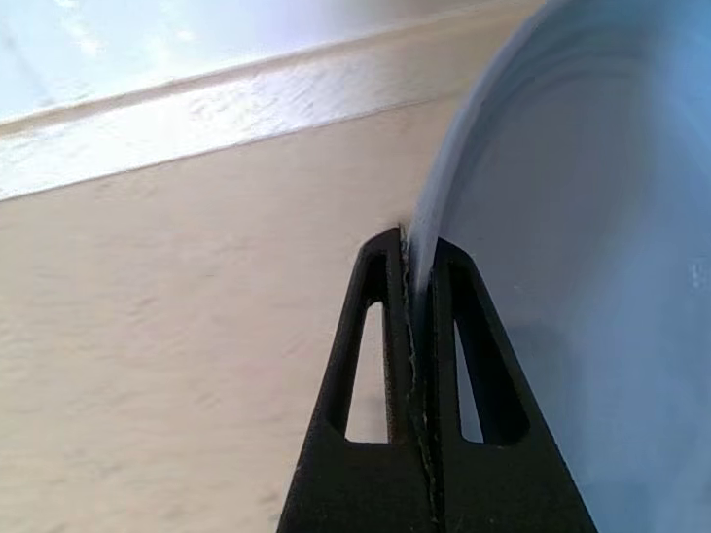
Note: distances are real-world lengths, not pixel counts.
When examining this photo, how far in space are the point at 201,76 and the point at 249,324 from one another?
17.3 cm

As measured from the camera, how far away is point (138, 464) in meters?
0.26

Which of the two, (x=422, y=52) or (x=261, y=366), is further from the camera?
(x=422, y=52)

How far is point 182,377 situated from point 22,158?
21.3cm

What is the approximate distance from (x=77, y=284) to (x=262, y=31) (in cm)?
17.8

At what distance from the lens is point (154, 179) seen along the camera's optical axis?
39.3 centimetres

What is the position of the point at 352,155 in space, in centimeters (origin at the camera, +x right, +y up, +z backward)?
(-0.2, 6.6, -37.4)

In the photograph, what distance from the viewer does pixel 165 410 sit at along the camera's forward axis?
27.3 centimetres

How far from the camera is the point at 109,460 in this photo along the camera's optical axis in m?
0.26

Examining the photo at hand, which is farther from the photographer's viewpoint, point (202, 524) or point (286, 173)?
point (286, 173)

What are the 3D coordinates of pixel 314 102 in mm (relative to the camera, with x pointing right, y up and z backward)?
(-26, 103, -395)

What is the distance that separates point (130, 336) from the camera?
0.30 m

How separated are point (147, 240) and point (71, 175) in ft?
0.33

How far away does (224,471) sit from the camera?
25.1cm

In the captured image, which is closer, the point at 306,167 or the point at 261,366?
the point at 261,366

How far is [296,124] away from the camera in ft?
1.32

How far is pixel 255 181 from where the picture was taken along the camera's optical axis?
374 millimetres

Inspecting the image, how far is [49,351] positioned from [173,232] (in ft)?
0.30

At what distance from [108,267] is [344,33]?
19.3 cm

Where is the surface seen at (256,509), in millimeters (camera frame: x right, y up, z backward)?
(-38, -93, -239)

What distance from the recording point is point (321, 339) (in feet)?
0.94
